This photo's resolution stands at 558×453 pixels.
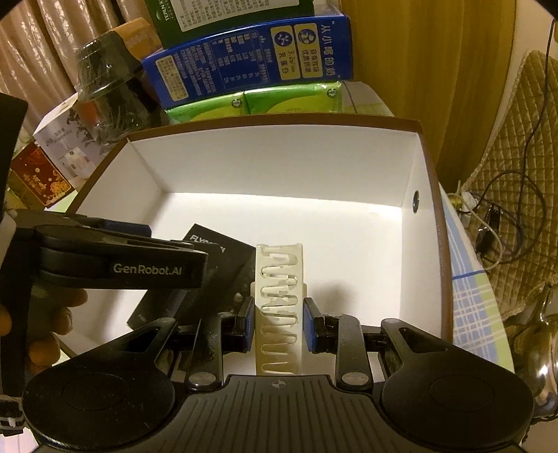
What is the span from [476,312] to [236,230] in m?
0.28

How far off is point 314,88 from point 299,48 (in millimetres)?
60

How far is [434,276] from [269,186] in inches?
8.54

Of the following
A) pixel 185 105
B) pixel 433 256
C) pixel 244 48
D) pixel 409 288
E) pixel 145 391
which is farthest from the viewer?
pixel 185 105

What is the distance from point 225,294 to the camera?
0.698 ft

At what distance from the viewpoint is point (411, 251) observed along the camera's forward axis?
0.688 ft

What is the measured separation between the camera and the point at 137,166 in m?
0.31

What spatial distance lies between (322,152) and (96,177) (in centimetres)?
26.0

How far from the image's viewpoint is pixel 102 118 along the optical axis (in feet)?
1.04

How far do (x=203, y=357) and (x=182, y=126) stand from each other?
0.26m

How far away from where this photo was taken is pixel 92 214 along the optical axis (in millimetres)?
249

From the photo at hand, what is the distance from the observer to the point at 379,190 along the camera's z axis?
0.26 m

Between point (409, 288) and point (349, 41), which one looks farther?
point (349, 41)

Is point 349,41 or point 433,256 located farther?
point 349,41

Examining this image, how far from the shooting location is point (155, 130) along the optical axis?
0.868ft

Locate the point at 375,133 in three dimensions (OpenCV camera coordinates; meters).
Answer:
(0.086, -0.095, 0.205)

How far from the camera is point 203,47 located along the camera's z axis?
0.25m

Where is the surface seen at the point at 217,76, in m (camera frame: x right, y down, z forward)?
(-0.081, -0.221, 0.291)

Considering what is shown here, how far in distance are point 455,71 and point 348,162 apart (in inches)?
20.95

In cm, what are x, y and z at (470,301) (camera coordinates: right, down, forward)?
(19.2, 6.1, 20.5)

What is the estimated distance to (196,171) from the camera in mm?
309

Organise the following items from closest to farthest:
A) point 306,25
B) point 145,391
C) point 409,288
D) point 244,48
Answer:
point 145,391 < point 409,288 < point 306,25 < point 244,48

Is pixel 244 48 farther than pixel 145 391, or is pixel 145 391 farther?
pixel 244 48
